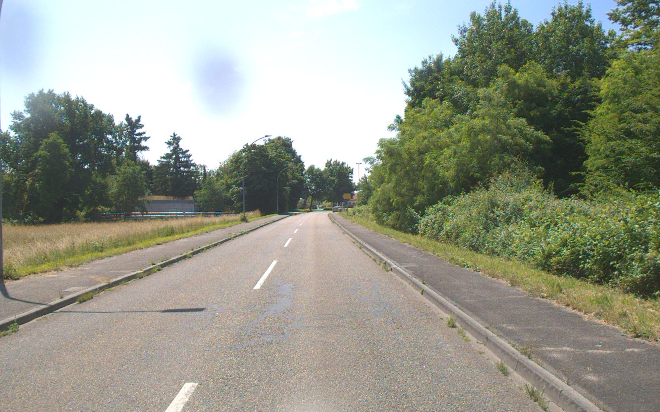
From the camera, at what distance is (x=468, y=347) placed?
21.6ft

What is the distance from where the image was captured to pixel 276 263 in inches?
641

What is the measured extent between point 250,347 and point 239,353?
24 cm

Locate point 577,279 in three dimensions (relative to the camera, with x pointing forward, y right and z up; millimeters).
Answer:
(12016, 4913, -1396)

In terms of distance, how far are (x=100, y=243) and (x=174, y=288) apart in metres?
14.6

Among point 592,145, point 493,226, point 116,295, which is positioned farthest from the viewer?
point 592,145

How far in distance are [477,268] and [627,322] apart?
625cm

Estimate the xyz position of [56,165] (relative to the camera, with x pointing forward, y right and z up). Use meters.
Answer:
(77.24, -34.96, 4.92)

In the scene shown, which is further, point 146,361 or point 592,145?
point 592,145

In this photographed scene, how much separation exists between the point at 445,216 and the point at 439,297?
19276mm

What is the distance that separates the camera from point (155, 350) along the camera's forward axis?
21.4 feet

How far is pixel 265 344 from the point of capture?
6.74m

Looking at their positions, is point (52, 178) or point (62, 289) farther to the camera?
point (52, 178)

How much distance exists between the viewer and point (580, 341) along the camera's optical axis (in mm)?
6385

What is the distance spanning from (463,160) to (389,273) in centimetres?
1933

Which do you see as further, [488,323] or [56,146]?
[56,146]

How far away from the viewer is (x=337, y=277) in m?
13.1

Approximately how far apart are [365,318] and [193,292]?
3.96 m

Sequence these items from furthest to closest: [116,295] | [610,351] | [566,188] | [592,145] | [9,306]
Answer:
[566,188]
[592,145]
[116,295]
[9,306]
[610,351]

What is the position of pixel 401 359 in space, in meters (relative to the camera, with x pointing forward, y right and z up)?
(6.00, 0.71, -1.46)

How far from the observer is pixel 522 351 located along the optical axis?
19.7ft

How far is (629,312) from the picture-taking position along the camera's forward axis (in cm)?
745

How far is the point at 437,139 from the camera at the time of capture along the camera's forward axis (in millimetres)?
35886
